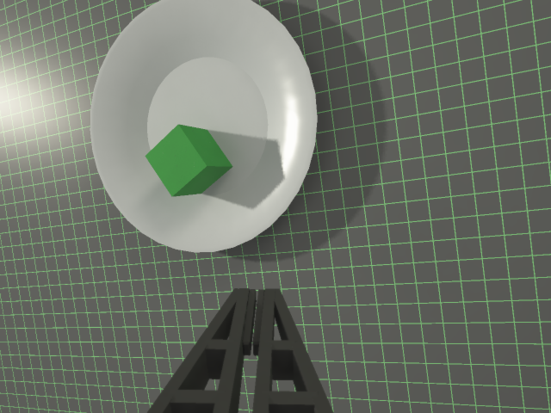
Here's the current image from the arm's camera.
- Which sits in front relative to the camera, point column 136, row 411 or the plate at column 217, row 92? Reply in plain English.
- The closer one is the plate at column 217, row 92.
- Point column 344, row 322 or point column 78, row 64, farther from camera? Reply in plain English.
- It would be point column 78, row 64.
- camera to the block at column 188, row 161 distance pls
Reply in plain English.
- I'd say 22.3 cm.
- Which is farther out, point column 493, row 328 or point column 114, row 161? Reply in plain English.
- Point column 114, row 161 sits farther back.
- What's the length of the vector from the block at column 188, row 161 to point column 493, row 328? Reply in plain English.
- Roughly 18.5 cm in a straight line.
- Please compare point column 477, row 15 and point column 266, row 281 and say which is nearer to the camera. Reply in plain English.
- Point column 477, row 15.
